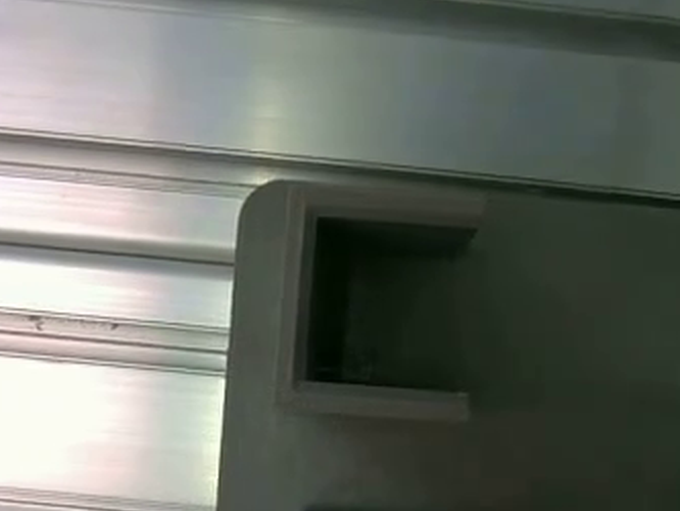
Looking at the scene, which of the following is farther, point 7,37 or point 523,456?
point 7,37

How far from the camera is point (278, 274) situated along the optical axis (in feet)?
0.578

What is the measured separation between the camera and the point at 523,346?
172 millimetres

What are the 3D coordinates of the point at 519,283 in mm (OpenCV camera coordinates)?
(39, 6, 174)

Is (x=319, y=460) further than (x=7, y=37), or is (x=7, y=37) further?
(x=7, y=37)

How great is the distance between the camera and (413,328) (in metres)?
0.174

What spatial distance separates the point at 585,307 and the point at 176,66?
0.346 ft

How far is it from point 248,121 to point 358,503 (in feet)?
0.289

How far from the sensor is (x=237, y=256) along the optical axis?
0.179 meters

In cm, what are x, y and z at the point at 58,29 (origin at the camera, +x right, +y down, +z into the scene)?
(-6.3, -5.0, 19.1)

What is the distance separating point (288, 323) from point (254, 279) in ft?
0.133

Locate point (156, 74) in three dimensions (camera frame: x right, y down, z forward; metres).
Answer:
(-0.041, -0.040, 0.189)

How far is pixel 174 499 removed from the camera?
6.95 inches

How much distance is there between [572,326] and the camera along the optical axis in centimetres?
17.3

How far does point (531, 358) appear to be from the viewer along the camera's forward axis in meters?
0.172

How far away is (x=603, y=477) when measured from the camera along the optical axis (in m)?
0.168

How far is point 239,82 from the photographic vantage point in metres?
0.188

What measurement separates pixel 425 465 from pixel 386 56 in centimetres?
9.1

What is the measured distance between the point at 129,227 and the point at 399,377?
6.9cm
